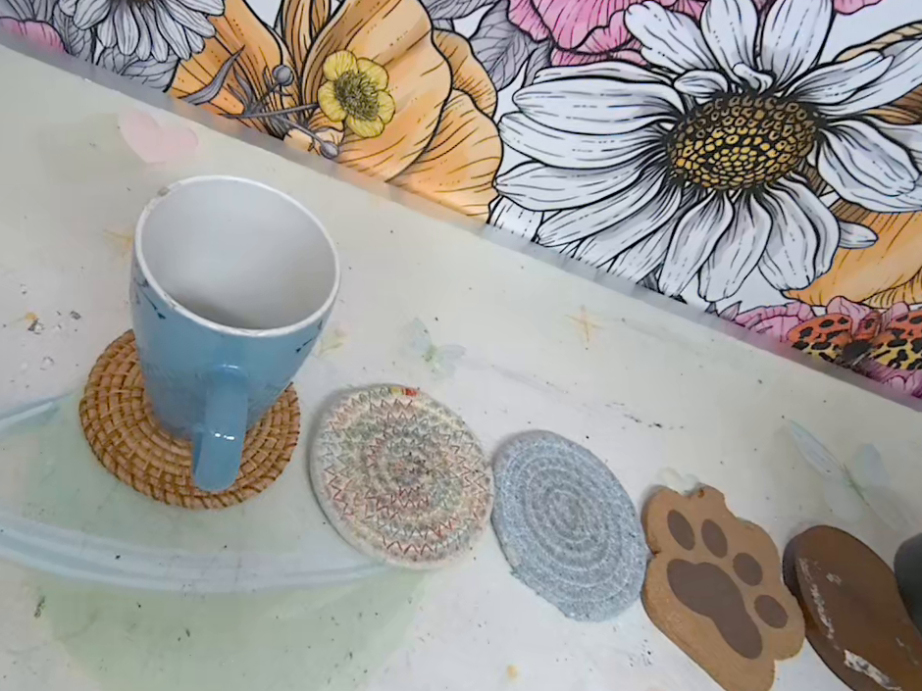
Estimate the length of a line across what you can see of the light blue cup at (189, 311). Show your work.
True size ≈ 6.9 cm
Edge pixels: (131, 278), (295, 371)
Apparent size = √((295 − 131)² + (371 − 278)²) = 189 px
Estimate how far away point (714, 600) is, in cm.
39.9
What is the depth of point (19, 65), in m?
0.436
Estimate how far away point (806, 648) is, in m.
0.415
